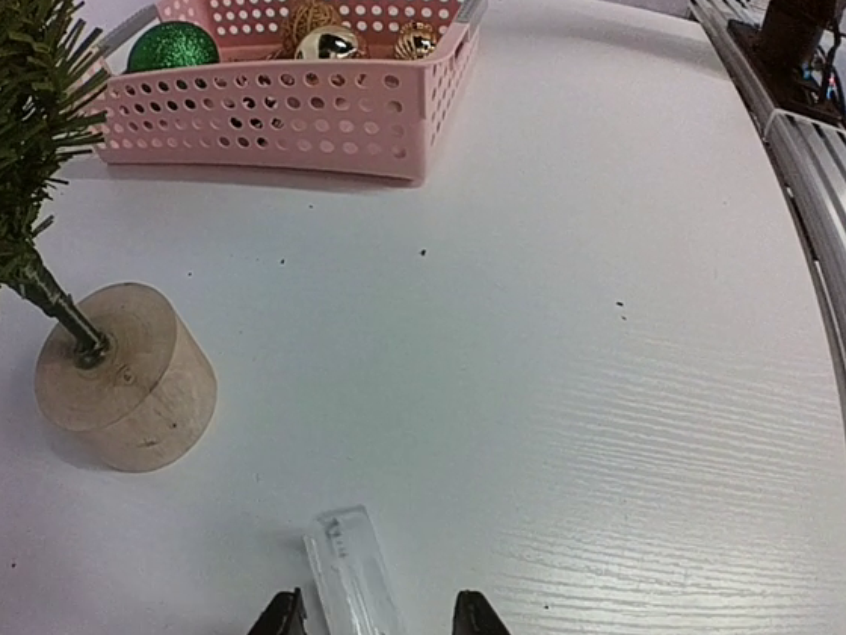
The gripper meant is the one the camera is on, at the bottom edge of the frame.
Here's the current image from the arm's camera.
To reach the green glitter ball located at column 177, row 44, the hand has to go left.
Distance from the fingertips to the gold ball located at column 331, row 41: 36.3 cm.
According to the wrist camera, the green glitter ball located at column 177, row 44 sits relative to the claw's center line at 16.1 cm up.
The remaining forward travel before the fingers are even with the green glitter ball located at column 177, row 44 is 33.6 cm.
